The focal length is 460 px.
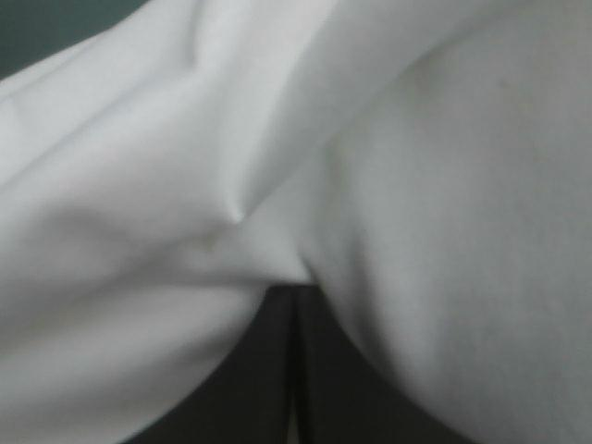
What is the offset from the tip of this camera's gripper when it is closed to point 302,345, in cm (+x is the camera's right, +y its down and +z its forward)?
(0.0, -0.3, -3.1)

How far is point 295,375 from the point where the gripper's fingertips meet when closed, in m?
0.019

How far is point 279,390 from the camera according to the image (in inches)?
2.89

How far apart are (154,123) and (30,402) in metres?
0.071

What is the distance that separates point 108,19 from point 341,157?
0.067 m

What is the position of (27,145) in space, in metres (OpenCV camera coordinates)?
(-0.060, -0.012, 0.105)

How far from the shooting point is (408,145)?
0.114m

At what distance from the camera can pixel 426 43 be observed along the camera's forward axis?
0.370ft

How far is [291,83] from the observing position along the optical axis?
10.8 centimetres

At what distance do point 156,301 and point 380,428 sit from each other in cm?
6.8

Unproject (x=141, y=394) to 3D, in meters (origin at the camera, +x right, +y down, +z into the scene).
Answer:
(-0.037, 0.048, 0.112)

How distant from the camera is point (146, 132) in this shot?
102 millimetres

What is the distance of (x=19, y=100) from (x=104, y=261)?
0.141 feet

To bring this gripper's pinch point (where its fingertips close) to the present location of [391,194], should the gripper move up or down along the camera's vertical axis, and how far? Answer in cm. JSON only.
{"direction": "up", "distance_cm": 3.3}

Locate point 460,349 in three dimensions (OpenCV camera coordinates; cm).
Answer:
(3.8, 3.4, 10.5)

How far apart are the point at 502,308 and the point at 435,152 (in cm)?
3.9

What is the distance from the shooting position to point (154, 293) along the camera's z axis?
11.2 centimetres

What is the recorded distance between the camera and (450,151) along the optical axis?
0.372 ft

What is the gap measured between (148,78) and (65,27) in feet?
0.084

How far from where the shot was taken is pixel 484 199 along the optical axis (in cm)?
11.0

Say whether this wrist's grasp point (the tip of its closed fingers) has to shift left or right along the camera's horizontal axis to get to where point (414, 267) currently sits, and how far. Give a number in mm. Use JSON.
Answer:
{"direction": "right", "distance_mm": 28}

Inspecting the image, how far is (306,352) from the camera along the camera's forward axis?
0.085m
